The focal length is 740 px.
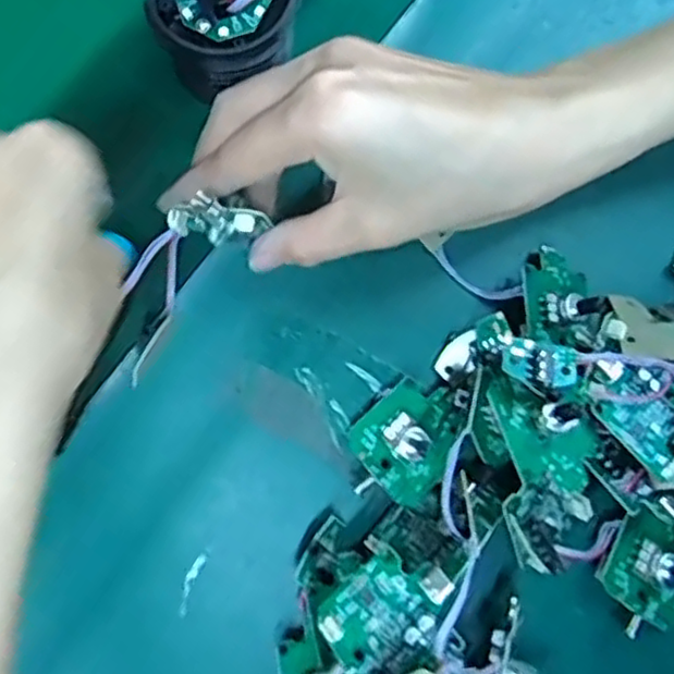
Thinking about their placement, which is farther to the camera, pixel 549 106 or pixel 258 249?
pixel 258 249

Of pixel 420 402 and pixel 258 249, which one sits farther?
pixel 420 402

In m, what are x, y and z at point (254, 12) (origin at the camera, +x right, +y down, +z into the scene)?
(-0.031, -0.121, 0.254)

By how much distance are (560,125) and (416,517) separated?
153 millimetres

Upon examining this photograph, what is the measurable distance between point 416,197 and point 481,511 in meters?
0.128

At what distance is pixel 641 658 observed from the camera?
1.015 feet

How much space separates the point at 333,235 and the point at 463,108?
0.197ft

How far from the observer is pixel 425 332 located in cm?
31.0

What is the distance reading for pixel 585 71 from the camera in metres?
0.231

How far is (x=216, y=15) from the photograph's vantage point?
0.254m

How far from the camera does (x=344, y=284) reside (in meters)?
0.307

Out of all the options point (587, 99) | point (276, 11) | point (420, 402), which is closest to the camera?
point (587, 99)

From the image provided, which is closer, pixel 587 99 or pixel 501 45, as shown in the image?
pixel 587 99

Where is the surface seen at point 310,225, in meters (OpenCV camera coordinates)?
(-0.009, -0.040, 0.250)

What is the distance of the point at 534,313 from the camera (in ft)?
0.971

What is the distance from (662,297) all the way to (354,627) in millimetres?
178

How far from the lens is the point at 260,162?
23.0 cm

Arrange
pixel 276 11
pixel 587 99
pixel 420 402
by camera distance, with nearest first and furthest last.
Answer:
pixel 587 99
pixel 276 11
pixel 420 402

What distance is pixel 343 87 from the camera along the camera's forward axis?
211mm

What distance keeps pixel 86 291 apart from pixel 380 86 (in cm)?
10.4

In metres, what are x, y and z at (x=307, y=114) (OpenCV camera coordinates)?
(-0.009, -0.068, 0.215)

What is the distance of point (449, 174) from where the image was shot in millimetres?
223

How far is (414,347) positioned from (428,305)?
1.8cm
